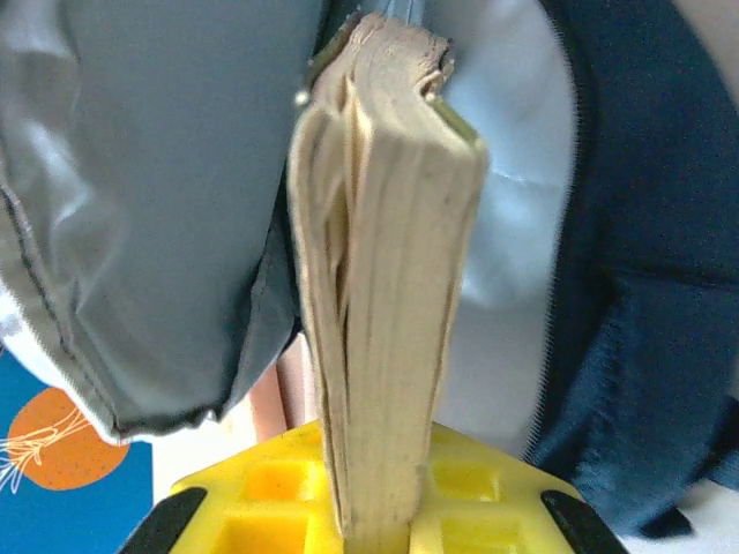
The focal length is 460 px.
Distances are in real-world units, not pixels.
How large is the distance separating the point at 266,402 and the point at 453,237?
0.520 metres

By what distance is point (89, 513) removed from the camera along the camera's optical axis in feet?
2.160

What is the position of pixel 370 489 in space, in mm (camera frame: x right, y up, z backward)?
(0, -26, -55)

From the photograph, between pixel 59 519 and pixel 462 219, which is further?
pixel 59 519

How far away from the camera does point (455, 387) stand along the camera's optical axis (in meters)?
0.287

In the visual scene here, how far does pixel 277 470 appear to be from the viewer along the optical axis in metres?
0.072

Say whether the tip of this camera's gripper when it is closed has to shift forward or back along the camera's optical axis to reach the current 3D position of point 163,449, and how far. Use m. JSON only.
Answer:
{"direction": "forward", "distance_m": 0.636}

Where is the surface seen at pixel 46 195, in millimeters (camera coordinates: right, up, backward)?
(-97, 25, -136)

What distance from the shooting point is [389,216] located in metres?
0.044

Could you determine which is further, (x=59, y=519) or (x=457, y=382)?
(x=59, y=519)

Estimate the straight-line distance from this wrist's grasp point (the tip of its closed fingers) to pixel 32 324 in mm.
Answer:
118

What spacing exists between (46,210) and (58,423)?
2.292 feet

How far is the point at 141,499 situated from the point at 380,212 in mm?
817

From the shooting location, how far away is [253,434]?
51.7cm

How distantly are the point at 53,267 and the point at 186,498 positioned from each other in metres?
0.114

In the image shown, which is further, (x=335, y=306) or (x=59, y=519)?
(x=59, y=519)

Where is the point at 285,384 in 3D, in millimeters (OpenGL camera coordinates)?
(-98, -130, -548)

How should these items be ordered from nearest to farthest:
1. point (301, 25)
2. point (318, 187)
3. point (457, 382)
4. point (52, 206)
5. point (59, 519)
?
point (318, 187) < point (52, 206) < point (301, 25) < point (457, 382) < point (59, 519)

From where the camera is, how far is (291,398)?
0.534m

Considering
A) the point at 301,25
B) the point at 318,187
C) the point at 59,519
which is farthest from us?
the point at 59,519

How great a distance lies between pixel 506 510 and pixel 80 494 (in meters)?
0.800

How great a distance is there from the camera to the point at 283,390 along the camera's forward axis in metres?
0.554

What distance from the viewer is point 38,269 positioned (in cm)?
13.8

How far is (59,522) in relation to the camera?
639 mm

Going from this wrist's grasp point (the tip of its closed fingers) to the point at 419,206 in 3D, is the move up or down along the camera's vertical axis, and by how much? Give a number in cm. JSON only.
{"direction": "up", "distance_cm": 4.0}

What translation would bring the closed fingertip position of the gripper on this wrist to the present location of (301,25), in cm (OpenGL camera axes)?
(-2.8, 13.6, -9.0)
